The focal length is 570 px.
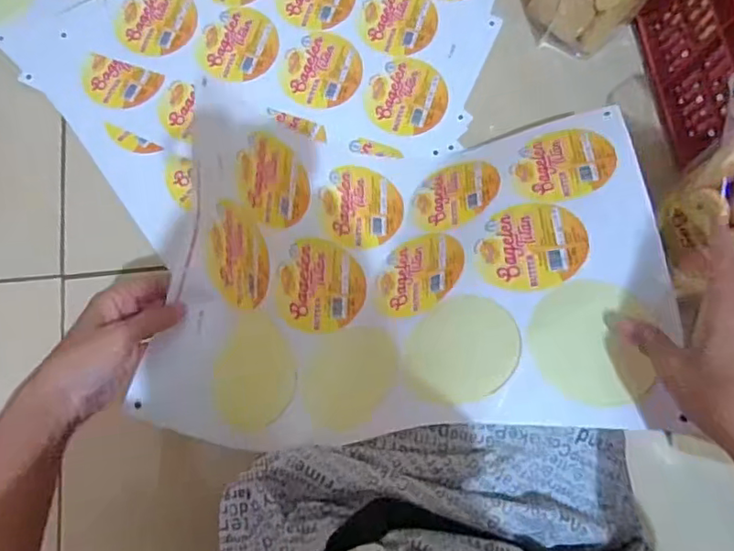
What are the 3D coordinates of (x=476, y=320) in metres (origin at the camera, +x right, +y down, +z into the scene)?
(0.090, 0.037, 0.480)

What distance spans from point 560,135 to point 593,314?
211mm

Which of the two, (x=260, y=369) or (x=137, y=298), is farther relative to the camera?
(x=260, y=369)

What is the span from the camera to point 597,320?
45.5 centimetres

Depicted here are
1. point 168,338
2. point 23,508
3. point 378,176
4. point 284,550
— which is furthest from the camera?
point 378,176

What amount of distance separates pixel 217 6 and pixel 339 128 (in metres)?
0.214

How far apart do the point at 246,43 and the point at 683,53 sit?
0.498 meters

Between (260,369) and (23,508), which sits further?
(260,369)

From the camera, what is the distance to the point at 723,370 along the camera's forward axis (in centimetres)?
36.1

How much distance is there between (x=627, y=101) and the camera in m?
0.681

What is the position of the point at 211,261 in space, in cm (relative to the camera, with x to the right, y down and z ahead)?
(-12.7, -1.1, 45.3)

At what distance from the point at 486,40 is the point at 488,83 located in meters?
0.050

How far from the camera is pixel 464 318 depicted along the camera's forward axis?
19.05 inches

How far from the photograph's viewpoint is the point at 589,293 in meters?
0.463

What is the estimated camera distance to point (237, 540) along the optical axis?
0.434 metres

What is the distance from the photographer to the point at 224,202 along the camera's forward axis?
49.0cm

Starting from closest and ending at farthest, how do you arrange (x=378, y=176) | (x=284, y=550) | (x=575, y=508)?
(x=284, y=550)
(x=575, y=508)
(x=378, y=176)

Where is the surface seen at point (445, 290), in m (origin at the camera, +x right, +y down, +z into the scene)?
(0.069, 0.013, 0.512)

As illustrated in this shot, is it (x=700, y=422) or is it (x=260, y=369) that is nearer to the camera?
(x=700, y=422)

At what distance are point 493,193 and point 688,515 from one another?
0.365 m

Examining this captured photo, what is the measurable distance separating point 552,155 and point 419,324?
22.1 centimetres

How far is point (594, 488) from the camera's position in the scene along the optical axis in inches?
19.79

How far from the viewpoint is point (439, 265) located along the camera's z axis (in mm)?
536
